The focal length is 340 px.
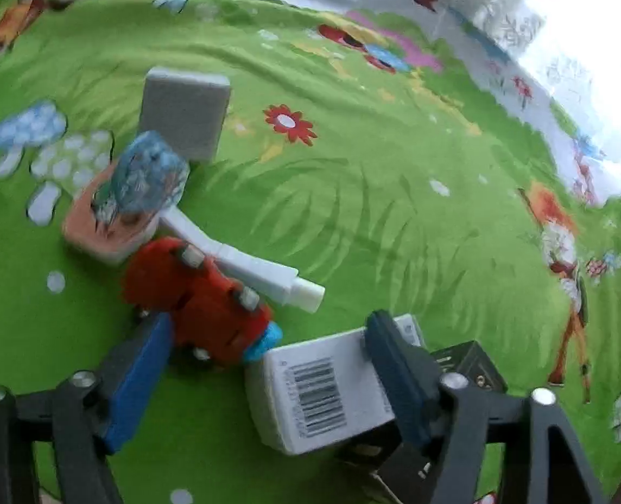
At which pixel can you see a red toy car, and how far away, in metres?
[205, 304], 0.115 metres

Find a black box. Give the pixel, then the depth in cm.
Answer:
(464, 364), 14.1 cm

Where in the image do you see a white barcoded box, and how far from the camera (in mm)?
(318,391), 110 mm

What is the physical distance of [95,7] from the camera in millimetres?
173

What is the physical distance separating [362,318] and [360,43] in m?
0.31

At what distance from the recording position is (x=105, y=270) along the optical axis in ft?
0.43

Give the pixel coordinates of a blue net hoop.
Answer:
[134, 197]

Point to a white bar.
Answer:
[241, 267]

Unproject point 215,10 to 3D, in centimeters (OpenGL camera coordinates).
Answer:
(-8.1, 22.2, -24.0)

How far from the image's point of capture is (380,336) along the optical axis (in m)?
0.11

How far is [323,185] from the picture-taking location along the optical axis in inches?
7.99

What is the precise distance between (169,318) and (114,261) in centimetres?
3.9

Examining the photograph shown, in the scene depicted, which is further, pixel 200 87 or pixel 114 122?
pixel 114 122

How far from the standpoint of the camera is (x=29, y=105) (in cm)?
14.2

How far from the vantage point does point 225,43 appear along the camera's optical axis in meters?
0.23

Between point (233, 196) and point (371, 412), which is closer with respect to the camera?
point (371, 412)

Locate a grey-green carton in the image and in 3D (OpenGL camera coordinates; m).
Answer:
(183, 115), at (-0.058, 0.063, -0.138)

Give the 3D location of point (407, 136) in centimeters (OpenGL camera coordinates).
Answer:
(8.5, 9.6, -26.4)

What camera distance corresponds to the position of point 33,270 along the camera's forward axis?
0.381 feet

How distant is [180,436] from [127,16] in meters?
0.30

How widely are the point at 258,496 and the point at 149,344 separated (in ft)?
0.30

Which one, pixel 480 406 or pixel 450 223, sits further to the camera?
pixel 450 223

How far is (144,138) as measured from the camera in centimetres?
11.1
